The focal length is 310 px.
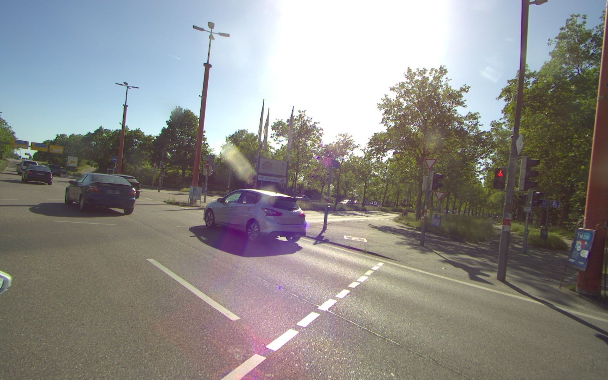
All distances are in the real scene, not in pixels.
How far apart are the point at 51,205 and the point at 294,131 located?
26363mm

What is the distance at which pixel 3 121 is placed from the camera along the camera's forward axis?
52521 millimetres

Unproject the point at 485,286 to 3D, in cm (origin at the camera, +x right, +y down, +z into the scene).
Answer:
(424, 198, 734)

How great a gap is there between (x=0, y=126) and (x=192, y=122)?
34.0m

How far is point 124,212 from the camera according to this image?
12869 millimetres

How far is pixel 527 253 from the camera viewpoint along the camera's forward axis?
52.8 feet

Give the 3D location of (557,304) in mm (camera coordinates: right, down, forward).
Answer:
(5141, 2082, 6377)

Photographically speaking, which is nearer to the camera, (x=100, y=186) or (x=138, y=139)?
(x=100, y=186)

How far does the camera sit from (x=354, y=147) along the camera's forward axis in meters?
50.6

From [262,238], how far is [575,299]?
24.9ft

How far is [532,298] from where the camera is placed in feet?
21.9

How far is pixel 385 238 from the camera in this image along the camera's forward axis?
14718 mm

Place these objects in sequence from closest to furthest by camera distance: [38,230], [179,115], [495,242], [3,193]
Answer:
[38,230] → [3,193] → [495,242] → [179,115]

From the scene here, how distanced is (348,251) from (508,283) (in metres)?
4.30

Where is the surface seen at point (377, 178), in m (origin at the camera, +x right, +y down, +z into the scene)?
(15.29, -4.16, 66.35)

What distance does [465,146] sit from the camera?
2888cm

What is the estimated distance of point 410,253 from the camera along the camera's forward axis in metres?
10.8

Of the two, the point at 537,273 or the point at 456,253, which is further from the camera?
the point at 456,253

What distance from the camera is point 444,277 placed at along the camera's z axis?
7.72 m

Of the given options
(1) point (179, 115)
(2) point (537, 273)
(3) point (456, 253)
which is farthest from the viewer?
(1) point (179, 115)

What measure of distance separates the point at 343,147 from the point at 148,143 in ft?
120

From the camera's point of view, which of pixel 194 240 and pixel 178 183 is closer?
pixel 194 240

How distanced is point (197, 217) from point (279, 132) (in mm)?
23192
